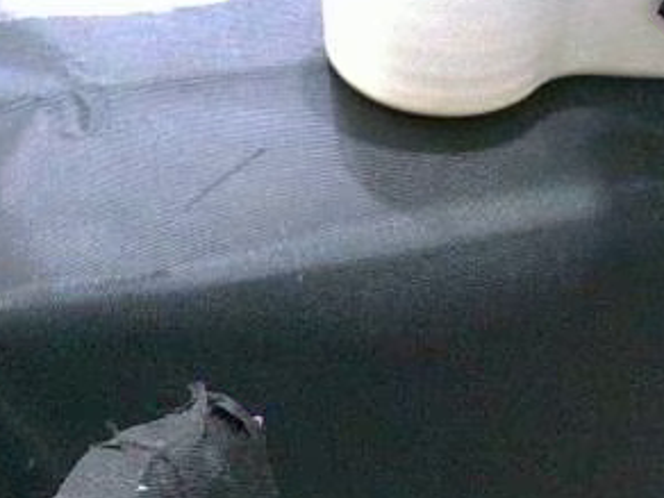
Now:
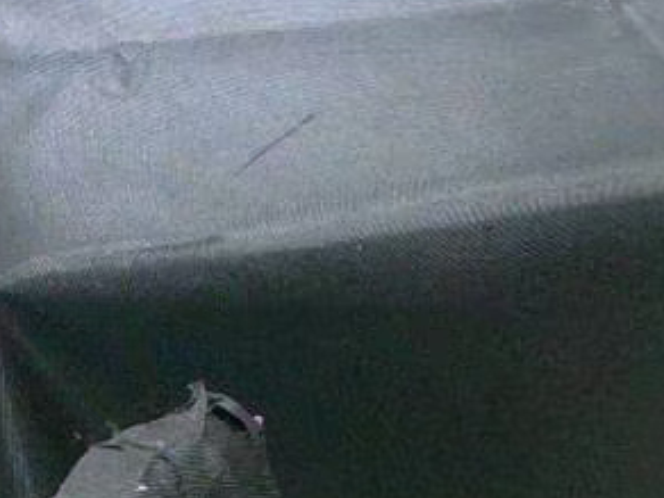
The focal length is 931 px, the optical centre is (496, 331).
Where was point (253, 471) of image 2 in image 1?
on the gripper
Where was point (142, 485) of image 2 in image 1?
on the gripper
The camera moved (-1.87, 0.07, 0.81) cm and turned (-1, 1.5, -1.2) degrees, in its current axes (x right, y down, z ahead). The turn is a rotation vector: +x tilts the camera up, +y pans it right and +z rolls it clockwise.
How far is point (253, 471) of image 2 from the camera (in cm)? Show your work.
Match in image 1: it moves with the camera, so can't triangulate
Estimated depth ≈ 10.1 cm
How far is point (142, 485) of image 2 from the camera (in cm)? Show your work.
Match in image 1: it moves with the camera, so can't triangulate
Estimated depth ≈ 7.7 cm
